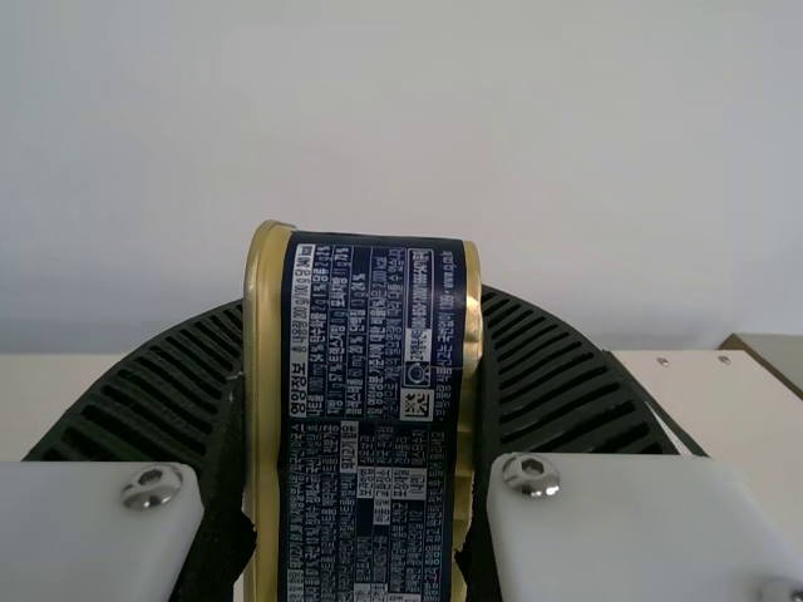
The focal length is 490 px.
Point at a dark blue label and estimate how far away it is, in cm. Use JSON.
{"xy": [372, 306], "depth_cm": 10.1}
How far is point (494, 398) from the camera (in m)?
0.09
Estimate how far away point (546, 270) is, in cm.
48.9
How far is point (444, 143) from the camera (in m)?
0.37
